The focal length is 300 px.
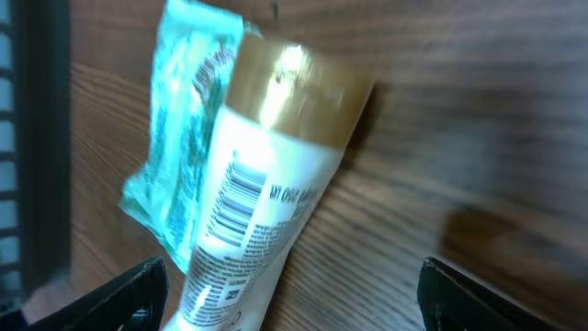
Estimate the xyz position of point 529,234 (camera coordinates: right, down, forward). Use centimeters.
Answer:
(7.3, 2.2, 9.1)

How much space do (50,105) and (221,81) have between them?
0.258 meters

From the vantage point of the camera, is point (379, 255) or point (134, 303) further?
point (379, 255)

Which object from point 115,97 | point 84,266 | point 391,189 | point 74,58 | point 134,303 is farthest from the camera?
point 84,266

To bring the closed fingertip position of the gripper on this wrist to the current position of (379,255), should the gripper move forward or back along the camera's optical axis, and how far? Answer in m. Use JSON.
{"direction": "forward", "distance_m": 0.024}

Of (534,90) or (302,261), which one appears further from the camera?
(302,261)

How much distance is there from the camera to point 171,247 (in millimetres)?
148

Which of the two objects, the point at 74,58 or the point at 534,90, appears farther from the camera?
the point at 74,58

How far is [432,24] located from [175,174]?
0.124 m

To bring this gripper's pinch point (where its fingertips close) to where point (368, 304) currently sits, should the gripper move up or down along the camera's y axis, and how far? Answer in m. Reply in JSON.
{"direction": "down", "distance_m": 0.024}

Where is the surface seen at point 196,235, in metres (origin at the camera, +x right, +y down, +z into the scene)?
(-0.034, 0.026, 0.107)

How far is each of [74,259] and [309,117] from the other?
35.5cm

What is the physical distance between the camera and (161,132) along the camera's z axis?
14.7 centimetres

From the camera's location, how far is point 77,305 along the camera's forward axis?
2.48 inches

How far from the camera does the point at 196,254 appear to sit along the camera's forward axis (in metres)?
0.106

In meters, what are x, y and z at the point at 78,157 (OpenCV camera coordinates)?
(-0.212, -0.006, 0.294)

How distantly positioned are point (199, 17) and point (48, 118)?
9.65 inches

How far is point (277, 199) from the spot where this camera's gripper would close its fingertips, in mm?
24

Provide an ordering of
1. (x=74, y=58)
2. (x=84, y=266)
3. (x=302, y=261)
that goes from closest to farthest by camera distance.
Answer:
1. (x=302, y=261)
2. (x=74, y=58)
3. (x=84, y=266)

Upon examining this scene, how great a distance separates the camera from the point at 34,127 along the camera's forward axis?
0.913ft

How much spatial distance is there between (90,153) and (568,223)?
1.078 ft

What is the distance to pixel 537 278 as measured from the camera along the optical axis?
0.297 ft

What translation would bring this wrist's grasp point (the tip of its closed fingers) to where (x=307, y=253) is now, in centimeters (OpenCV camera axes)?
(0.8, 0.7, 4.5)

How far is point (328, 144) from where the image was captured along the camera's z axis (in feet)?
0.317

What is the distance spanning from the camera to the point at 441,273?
0.081 m

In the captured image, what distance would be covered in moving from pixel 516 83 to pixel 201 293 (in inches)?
4.90

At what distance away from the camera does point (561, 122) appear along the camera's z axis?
8.5 centimetres
